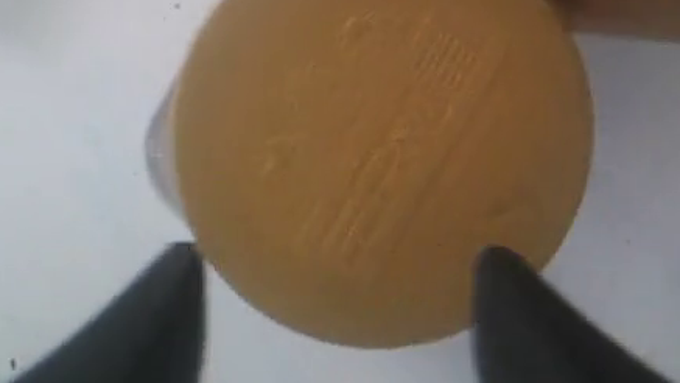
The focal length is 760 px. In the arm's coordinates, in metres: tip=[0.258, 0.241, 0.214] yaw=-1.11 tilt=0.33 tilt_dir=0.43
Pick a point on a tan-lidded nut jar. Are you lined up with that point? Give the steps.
Tan-lidded nut jar: at (386, 123)
Spot straight below the gripper: (328, 273)
Error right in the picture: about 0.010 m
Error up in the picture: about 0.030 m
Picture right, in the arm's axes = (cos(yaw), sin(yaw)) = (cos(-1.11), sin(-1.11)) = (0.445, -0.896)
Picture up, in the arm's axes = (-sin(yaw), cos(yaw)) = (0.896, 0.445)
Move = error right * picture right + error up * picture up = 0.010 * (0.445, -0.896) + 0.030 * (0.896, 0.445) = (0.031, 0.004) m
Target = tip + move = (0.258, 0.241) + (0.031, 0.004) = (0.289, 0.245) m
Distance to move = sqrt(0.031^2 + 0.004^2) = 0.031 m
Lined up (within 0.02 m)? 0.031 >= 0.02, so no
